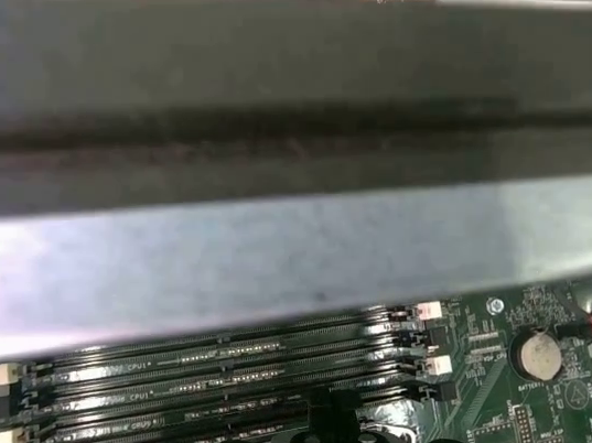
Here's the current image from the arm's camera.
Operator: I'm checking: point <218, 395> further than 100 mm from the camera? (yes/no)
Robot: Yes
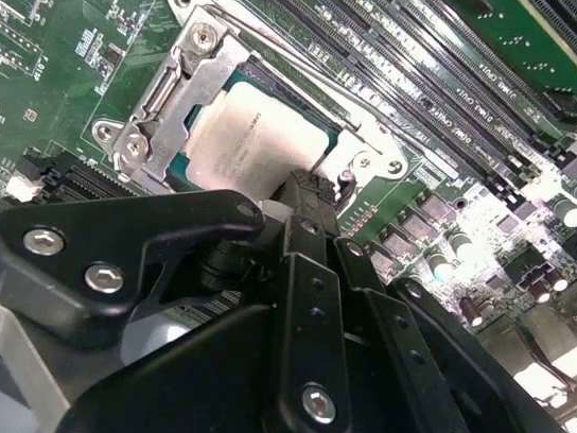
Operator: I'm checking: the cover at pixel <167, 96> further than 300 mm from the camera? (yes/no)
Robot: No
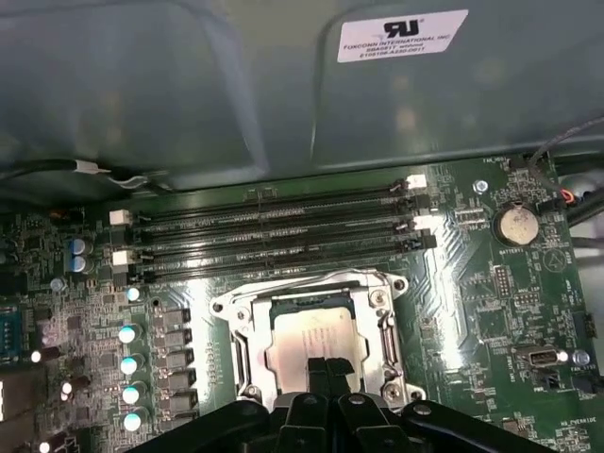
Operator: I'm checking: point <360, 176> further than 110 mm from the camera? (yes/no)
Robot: Yes
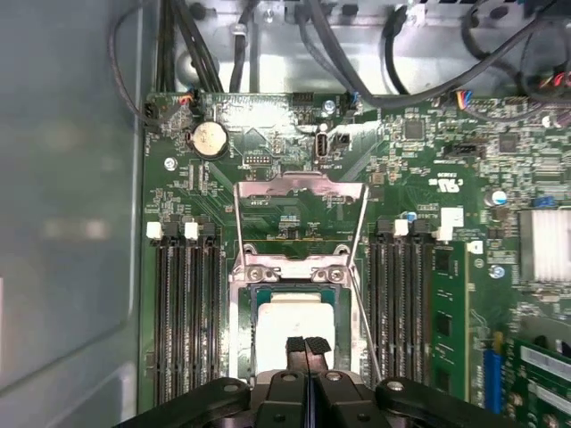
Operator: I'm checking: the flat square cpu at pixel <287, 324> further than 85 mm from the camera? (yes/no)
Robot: Yes
